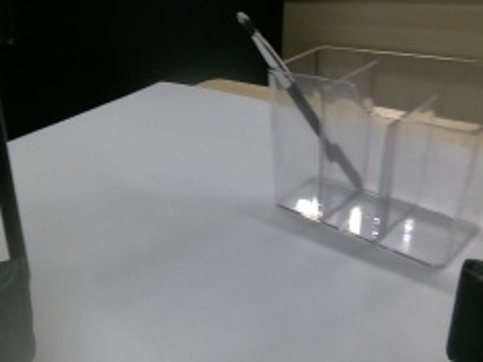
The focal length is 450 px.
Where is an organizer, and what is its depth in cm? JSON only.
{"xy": [387, 169], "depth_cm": 24.9}
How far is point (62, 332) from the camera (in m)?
0.255
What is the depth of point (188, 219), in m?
0.336
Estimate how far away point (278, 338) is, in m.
0.232
